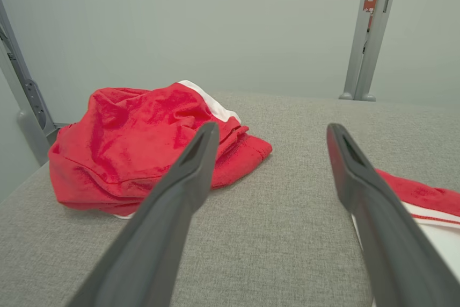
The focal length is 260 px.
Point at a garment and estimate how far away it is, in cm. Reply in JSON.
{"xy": [115, 150], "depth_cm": 23.1}
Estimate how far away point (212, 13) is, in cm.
67.0
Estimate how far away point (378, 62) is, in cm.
70.6
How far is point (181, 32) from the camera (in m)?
0.698
